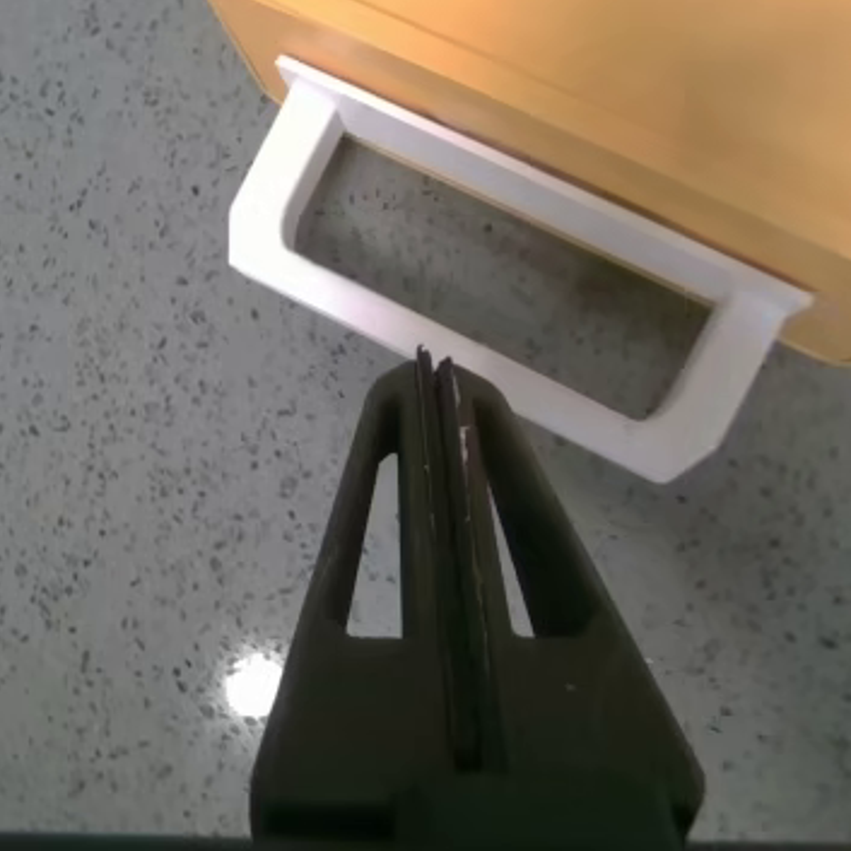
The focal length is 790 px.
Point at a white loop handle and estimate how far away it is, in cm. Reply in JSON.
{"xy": [656, 444], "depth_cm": 20.1}
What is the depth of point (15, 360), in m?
0.273
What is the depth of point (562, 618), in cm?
8.7
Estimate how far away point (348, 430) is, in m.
0.255
